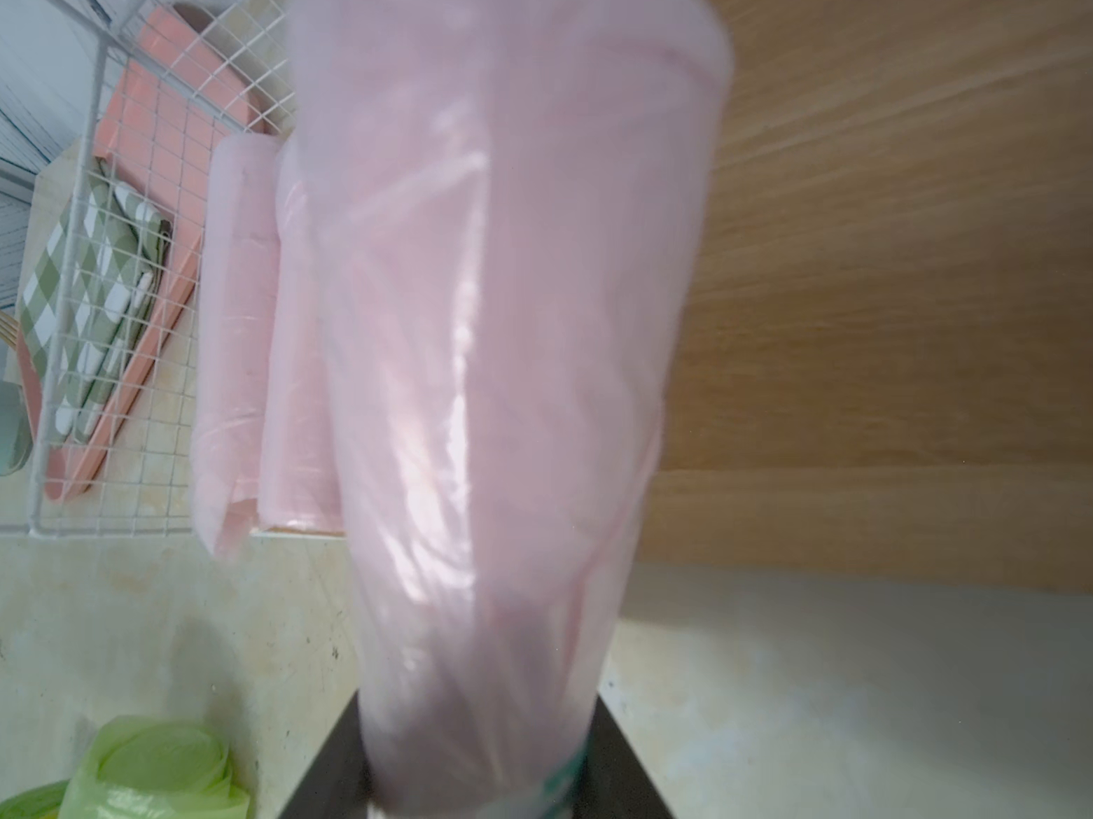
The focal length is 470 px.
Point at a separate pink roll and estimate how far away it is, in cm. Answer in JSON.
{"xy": [237, 278], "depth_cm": 17.0}
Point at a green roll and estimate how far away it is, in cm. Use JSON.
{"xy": [153, 771], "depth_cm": 19.6}
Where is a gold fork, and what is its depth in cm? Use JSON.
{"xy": [4, 324], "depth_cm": 44.4}
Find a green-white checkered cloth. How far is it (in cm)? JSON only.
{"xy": [116, 298], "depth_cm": 30.7}
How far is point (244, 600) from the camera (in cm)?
22.9
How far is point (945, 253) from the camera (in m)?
0.099
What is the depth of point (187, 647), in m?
0.251
